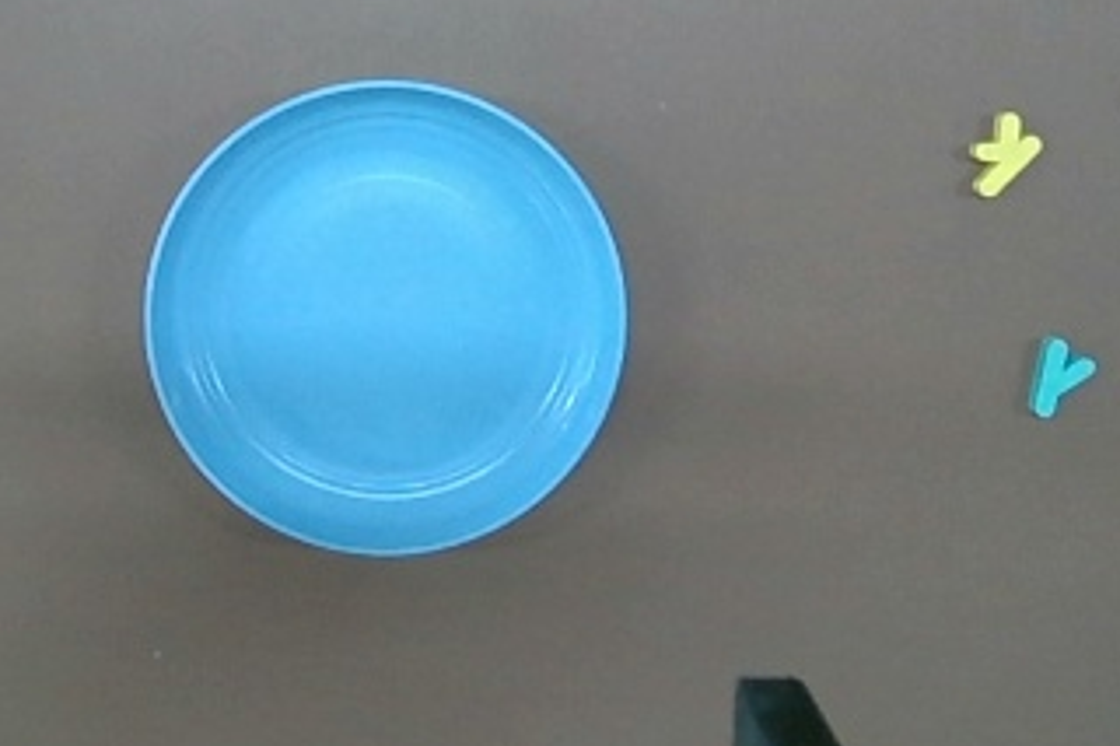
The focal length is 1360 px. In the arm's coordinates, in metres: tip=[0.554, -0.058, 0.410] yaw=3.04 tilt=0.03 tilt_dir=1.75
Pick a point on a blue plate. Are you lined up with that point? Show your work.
Blue plate: pixel (386, 271)
Where the gripper would land: (392, 232)
Gap right in the picture: about -0.002 m
Gap up in the picture: about -0.016 m
Picture right, in the arm's axes = (cos(yaw), sin(yaw)) = (cos(3.04), sin(3.04)) = (-0.995, 0.101)
Picture up, in the arm's axes = (-sin(yaw), cos(yaw)) = (-0.101, -0.995)
Move = gap right * picture right + gap up * picture up = -0.002 * (-0.995, 0.101) + (-0.016) * (-0.101, -0.995) = (0.004, 0.016) m
Target = tip + move = (0.554, -0.058) + (0.004, 0.016) = (0.558, -0.042) m
Length of the move = sqrt(0.004^2 + 0.016^2) = 0.016 m
Lined up (within 0.02 m)? 0.016 < 0.02, so yes
